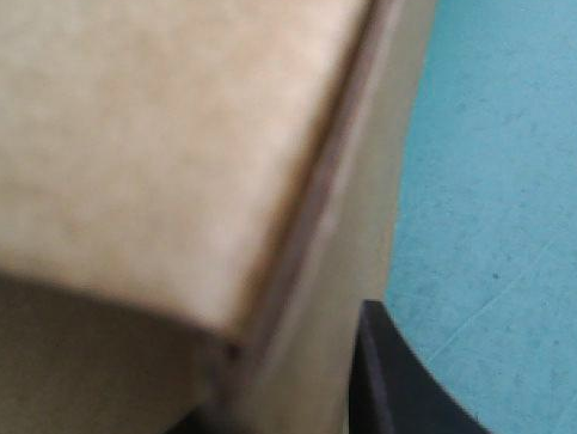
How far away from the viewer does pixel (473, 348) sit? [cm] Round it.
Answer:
It's roughly 22 cm from the lens.
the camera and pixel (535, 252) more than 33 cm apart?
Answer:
nope
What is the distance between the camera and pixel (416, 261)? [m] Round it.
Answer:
Roughly 0.24 m from the viewpoint.
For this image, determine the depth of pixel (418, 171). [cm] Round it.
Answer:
Depth: 26 cm.
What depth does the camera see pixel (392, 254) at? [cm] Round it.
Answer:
Its depth is about 24 cm.
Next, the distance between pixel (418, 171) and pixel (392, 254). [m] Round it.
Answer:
The distance is about 0.04 m.
